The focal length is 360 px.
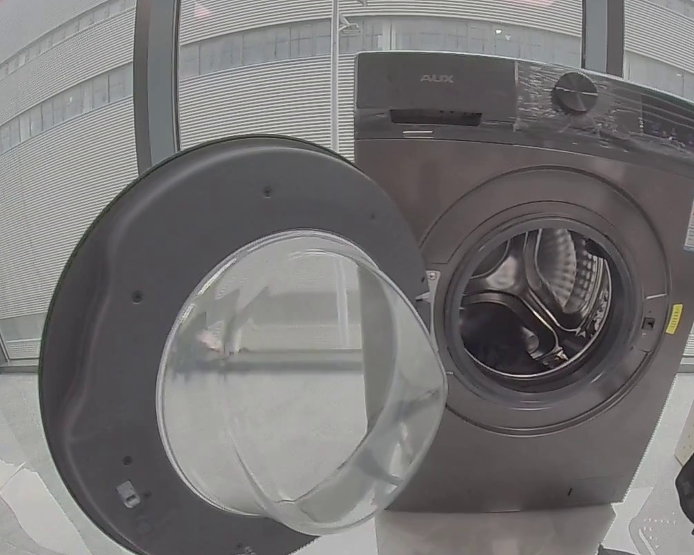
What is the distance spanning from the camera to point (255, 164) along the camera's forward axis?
0.957ft

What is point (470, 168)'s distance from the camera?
47.7 centimetres

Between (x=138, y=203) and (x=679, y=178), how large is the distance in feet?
2.16

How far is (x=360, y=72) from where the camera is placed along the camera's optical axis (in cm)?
47.8

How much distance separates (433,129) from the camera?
1.554 ft

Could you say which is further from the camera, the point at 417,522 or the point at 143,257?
the point at 417,522

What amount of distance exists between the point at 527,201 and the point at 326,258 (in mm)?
315

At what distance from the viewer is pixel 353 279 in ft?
1.21

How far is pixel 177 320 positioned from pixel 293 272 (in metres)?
0.11

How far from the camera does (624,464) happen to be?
0.52 metres

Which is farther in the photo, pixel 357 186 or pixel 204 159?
pixel 357 186

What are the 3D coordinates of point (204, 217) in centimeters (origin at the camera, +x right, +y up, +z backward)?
(-10.5, 4.7, -27.0)

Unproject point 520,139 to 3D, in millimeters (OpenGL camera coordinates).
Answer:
(222, 197, -452)

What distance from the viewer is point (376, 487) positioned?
1.126 feet

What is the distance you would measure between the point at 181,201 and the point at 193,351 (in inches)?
4.29

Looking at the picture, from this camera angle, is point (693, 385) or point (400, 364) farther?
point (693, 385)

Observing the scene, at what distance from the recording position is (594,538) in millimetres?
493

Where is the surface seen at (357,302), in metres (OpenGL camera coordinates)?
(0.010, -0.025, -0.371)

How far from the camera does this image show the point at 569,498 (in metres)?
0.57

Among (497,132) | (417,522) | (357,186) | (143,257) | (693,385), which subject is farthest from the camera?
(693,385)

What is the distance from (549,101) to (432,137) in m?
0.17

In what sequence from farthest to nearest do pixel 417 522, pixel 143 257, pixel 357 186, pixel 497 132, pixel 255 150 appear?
pixel 417 522
pixel 497 132
pixel 357 186
pixel 255 150
pixel 143 257

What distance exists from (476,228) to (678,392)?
50.35 inches
